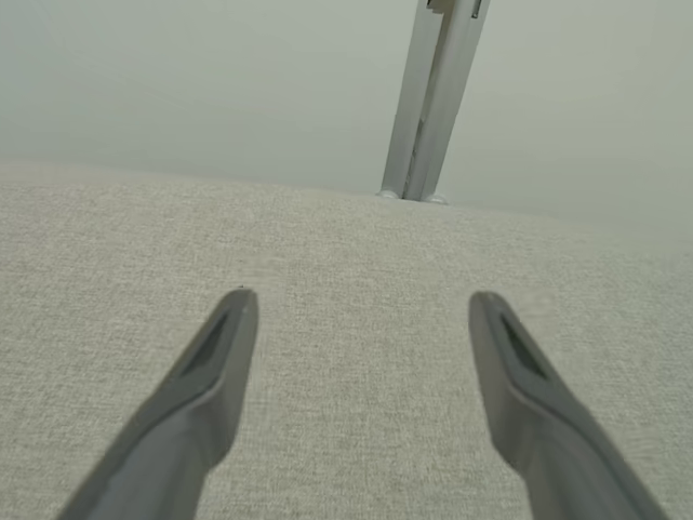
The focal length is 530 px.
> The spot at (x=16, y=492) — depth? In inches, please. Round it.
The camera is 7 in from the spot at (x=16, y=492).
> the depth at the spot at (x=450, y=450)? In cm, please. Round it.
Looks like 21 cm.
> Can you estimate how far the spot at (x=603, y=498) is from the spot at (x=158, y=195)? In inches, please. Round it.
About 13 in, straight-line.
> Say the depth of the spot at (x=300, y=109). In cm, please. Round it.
Depth: 64 cm.
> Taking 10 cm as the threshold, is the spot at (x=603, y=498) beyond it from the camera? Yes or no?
No
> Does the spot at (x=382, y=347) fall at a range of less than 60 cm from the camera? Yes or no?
Yes
